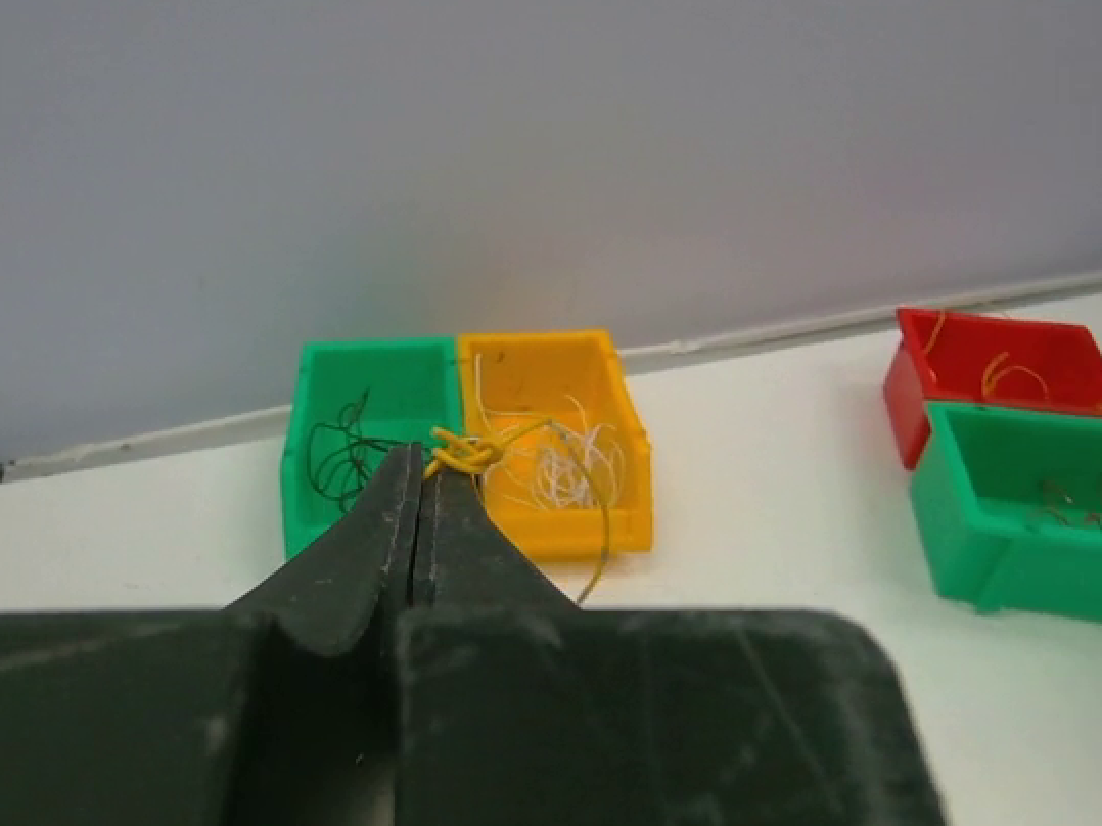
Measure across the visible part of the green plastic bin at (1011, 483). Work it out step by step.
Actual size: about 13.1 cm
Opposite edges: (1009, 409), (1009, 606)
Size in pixels = 606 - 409 = 197 px
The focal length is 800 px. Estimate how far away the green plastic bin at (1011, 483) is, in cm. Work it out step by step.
Depth = focal length * actual size / size in pixels = 800 * 13.1 / 197 = 53.2 cm
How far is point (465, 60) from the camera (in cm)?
56.2
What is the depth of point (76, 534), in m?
0.579
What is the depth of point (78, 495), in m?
0.612
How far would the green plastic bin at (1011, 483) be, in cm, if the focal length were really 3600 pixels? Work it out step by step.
Depth = focal length * actual size / size in pixels = 3600 * 13.1 / 197 = 239.4 cm
